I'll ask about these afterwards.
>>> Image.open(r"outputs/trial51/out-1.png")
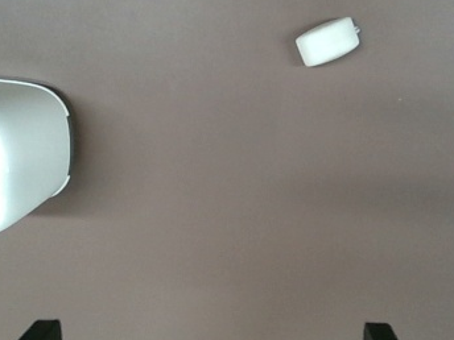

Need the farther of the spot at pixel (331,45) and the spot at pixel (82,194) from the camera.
the spot at pixel (82,194)
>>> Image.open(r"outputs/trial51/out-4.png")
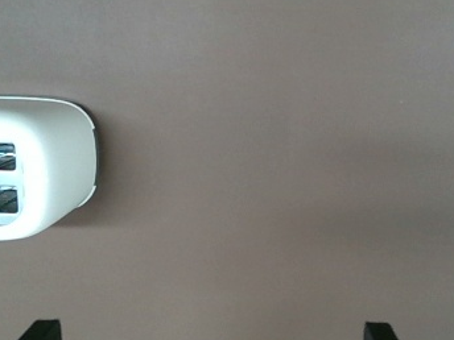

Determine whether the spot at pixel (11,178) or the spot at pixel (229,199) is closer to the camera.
the spot at pixel (11,178)
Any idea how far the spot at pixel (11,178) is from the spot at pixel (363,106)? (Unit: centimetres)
40.3 cm
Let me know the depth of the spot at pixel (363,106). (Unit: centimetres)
61.9 cm
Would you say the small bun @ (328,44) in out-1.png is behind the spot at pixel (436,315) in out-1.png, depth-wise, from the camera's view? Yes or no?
no
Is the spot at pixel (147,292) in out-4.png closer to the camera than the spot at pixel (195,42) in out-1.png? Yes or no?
no
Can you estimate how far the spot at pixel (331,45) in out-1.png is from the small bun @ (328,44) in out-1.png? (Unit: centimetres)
0.4 cm
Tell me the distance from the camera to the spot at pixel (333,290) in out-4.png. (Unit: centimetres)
66.3 cm
